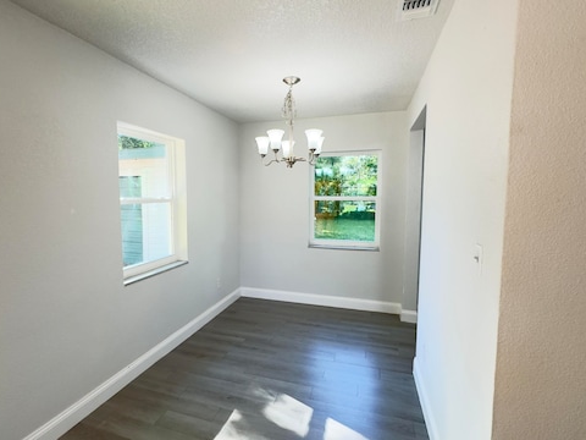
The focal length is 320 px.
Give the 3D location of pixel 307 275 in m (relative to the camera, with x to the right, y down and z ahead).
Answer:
(0.16, 0.76, 4.40)

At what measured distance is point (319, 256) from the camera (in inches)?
171

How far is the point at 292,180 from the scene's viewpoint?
4334 millimetres

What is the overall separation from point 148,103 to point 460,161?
2323 millimetres

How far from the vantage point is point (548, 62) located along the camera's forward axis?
1.01 metres

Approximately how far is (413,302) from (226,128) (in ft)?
10.3

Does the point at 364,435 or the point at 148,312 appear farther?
the point at 148,312

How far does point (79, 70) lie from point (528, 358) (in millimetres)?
2644

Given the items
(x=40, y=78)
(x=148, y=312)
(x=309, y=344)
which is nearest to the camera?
(x=40, y=78)

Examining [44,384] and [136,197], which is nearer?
[44,384]

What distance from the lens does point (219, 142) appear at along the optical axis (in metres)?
3.84

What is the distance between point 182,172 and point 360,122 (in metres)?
2.30

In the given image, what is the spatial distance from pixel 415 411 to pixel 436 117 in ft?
6.58

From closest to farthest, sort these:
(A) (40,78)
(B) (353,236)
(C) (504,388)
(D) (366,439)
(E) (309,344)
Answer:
(C) (504,388), (A) (40,78), (D) (366,439), (E) (309,344), (B) (353,236)

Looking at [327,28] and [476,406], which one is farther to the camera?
[327,28]

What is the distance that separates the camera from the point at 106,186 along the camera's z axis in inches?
84.7

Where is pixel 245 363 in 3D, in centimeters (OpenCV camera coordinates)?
(-44, 128, 280)

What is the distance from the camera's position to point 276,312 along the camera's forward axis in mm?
4053

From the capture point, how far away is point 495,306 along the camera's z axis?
1.12 meters

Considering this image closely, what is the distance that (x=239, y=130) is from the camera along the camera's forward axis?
4.39 meters

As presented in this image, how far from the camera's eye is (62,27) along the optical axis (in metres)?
1.75

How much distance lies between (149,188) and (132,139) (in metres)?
0.48

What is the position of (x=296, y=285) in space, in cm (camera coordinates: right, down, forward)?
(1, 91, 444)
